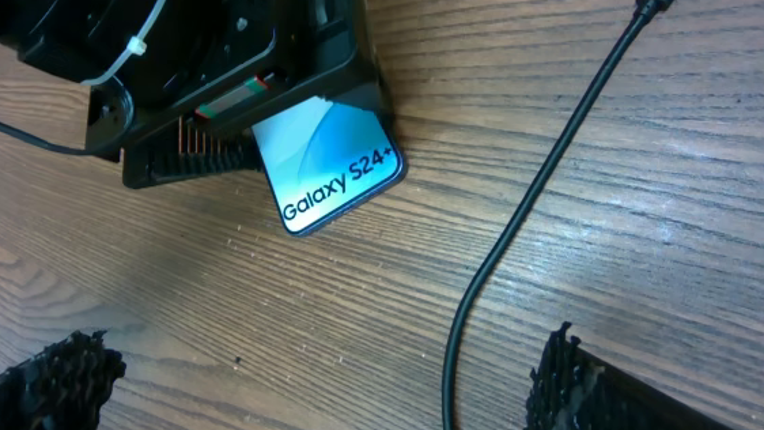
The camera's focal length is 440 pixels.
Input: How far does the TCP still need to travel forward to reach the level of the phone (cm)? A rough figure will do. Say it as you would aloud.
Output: Fifteen centimetres
